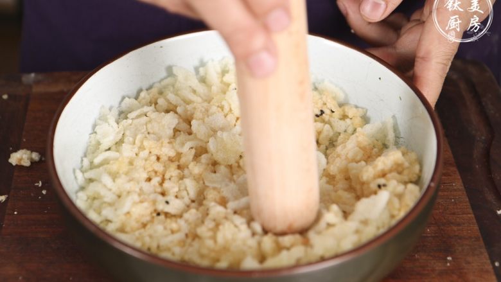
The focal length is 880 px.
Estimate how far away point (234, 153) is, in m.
0.503
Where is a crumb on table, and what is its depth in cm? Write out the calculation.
Location: (24, 157)
Endpoints: (9, 158), (39, 156)
Size in pixels = √((39 − 9)² + (158 − 156)²) = 30 px
Actual size ≈ 1.9 cm
Depth = focal length × actual size ÷ size in pixels = 880 × 1.9 ÷ 30 = 55.7 cm
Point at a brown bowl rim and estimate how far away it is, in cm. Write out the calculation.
Location: (248, 273)
Endpoints: (59, 196), (438, 187)
Size in pixels = √((438 − 59)² + (196 − 187)²) = 379 px
Actual size ≈ 18.3 cm
Depth = focal length × actual size ÷ size in pixels = 880 × 18.3 ÷ 379 = 42.5 cm
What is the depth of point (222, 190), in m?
0.479
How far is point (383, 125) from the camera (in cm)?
51.8
